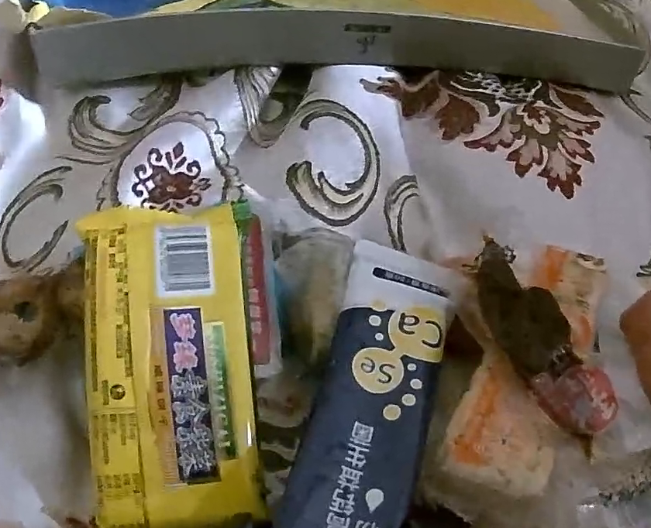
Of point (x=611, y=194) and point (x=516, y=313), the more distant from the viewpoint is point (x=611, y=194).
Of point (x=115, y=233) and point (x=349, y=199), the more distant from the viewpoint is point (x=349, y=199).
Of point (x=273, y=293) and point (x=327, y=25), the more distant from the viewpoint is point (x=327, y=25).
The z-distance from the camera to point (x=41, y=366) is 178 mm.
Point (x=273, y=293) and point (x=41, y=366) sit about 84 mm from each other.
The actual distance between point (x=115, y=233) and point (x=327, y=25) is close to 164 mm.
